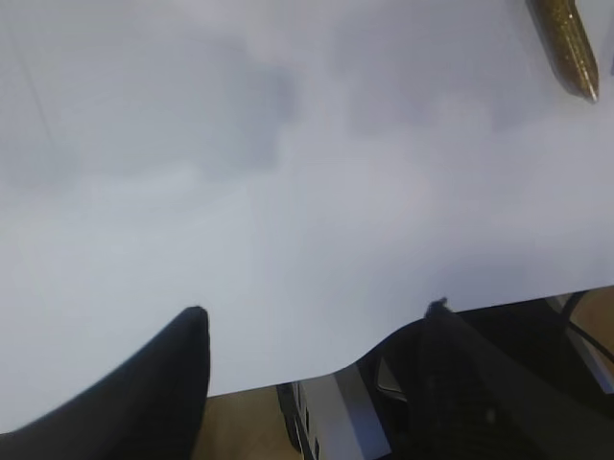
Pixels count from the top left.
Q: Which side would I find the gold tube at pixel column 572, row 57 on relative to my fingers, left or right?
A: right
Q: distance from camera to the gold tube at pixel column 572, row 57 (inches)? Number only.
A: 8.2
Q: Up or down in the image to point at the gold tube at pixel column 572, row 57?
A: up
